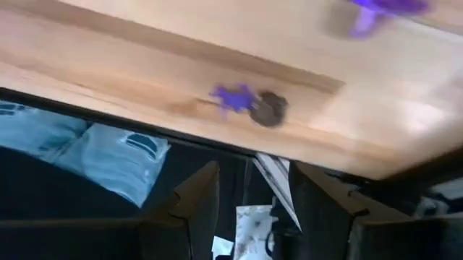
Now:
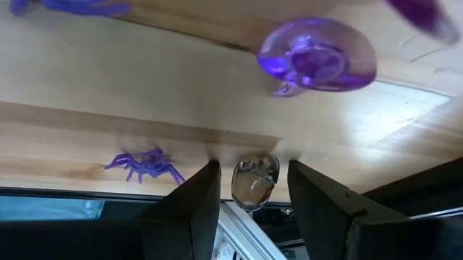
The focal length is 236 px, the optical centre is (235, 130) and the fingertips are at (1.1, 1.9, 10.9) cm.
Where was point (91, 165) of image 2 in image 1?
[190, 98]
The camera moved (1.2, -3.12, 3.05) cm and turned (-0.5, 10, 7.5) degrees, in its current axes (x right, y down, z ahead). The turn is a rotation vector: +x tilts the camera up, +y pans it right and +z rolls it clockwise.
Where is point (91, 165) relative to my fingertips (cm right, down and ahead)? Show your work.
Same point in image 1: (190, 98)
Lens distortion: small
Corrected for the turn = (190, 98) rotated by (0.5, -10, -7.5) degrees = (141, 103)
Disparity in y = 103 − 165 = -62 px
Pixels from centre = 103 − 130 = -27 px
Depth = (focal length × move down − pixels from centre × move ahead) / disparity = (236 × (-3.12) − (-27) × 3.05) / (-62) = (-736.32 − (-82.35)) / (-62) = -653.97 / (-62) = 10.5 cm
Right of the camera = (x − centre x) × depth / focal length = (91 − 235) × 10.5 / 236 = -6.4 cm
Down from the camera = (y − centre y) × depth / focal length = (165 − 130) × 10.5 / 236 = 1.6 cm
Offset = (right, down, depth) − fingertips = (-6.4, 1.6, 10.5) − (1.1, 1.9, 10.9) = (-7.5, -0.3, -0.4) cm
If I closed now, would that point be between the fingertips? no
